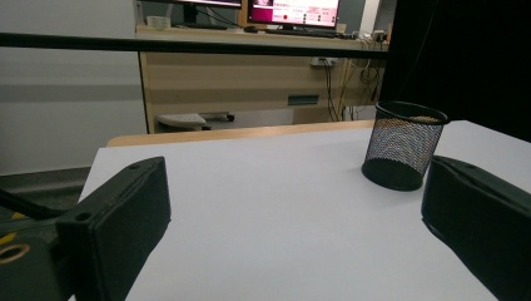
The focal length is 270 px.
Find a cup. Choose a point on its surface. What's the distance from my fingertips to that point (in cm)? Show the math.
Where the fingertips would meet: at (289, 168), depth ~ 11.4 cm
Cup: at (403, 146), depth ~ 33.6 cm
Forward = object depth - fingertip depth = 33.6 - 11.4 = 22.2 cm
Right of the fingertips ~ 16.1 cm
Down from the fingertips ~ -1.3 cm
Total distance = sqrt(forward**2 + right**2 + down**2) = sqrt(22.2**2 + 16.1**2 + (-1.3)**2) = 27.5 cm
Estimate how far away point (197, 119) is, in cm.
200.7
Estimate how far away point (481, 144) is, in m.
0.533
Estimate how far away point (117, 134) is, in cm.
135.6
